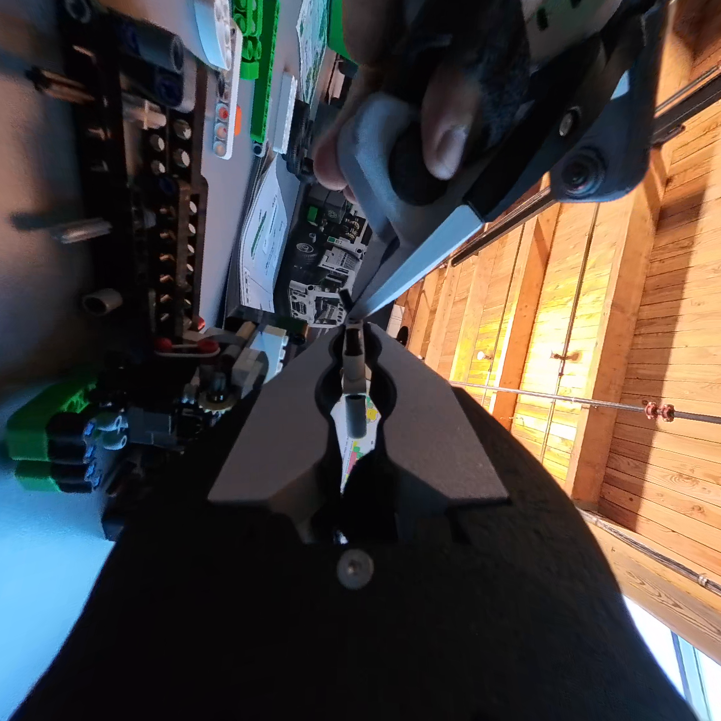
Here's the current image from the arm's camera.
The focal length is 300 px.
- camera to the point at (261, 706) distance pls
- about 3.7 cm
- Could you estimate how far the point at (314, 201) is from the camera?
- about 46.0 cm
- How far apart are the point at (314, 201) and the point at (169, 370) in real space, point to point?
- about 42.6 cm
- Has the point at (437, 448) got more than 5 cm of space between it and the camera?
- yes
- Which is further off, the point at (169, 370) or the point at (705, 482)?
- the point at (705, 482)
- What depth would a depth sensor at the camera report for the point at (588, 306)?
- about 314.4 cm
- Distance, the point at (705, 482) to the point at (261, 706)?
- about 303.5 cm
